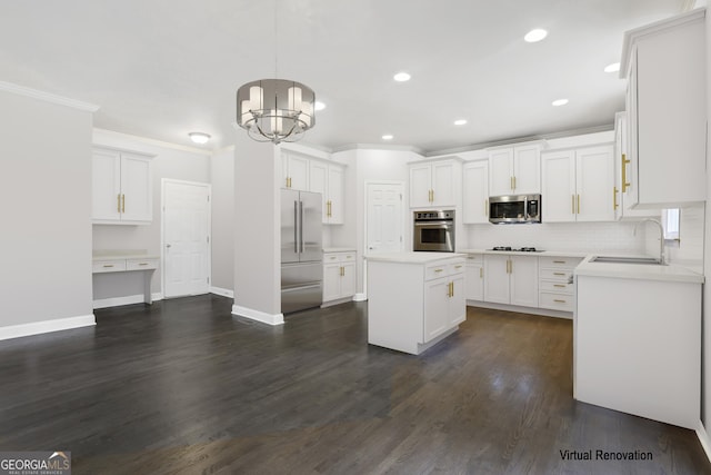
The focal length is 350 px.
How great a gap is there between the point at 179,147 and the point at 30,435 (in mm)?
5299

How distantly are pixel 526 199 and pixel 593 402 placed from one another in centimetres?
354

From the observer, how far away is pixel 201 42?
9.64ft

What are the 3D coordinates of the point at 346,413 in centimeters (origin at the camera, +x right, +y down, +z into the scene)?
(-6, 113, 224)

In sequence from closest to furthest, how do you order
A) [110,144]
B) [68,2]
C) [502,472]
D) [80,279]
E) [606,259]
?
[502,472], [68,2], [606,259], [80,279], [110,144]

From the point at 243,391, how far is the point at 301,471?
1047 mm

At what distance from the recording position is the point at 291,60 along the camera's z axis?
10.6ft

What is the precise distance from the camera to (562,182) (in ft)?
16.6

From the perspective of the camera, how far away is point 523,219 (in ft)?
17.4

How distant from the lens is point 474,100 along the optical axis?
4.22 m

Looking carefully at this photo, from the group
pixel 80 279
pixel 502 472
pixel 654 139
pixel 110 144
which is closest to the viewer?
pixel 502 472

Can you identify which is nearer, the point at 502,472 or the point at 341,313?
the point at 502,472

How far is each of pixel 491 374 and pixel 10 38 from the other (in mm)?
4849

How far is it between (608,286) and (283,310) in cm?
371

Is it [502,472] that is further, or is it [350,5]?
[350,5]

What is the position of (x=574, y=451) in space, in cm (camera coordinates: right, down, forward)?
(116, 113, 185)

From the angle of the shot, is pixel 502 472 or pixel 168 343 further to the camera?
pixel 168 343

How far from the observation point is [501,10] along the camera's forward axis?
99.0 inches

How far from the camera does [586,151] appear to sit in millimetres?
4855

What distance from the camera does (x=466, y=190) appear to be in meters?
5.91

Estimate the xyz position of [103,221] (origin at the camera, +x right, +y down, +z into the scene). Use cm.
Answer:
(-368, -23, 510)

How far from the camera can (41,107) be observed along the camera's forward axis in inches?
158

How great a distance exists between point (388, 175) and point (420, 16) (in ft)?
12.5
